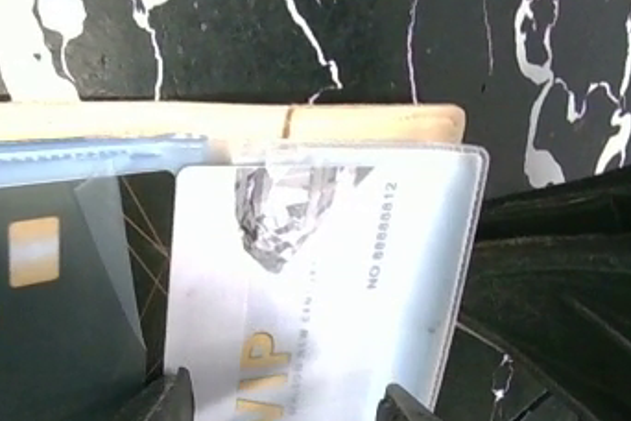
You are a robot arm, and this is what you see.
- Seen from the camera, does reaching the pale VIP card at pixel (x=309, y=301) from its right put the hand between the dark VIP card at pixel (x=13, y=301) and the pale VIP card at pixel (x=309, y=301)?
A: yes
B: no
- B
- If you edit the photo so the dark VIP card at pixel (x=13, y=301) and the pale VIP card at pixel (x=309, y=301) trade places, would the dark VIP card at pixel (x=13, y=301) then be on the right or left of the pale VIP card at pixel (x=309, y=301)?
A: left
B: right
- B
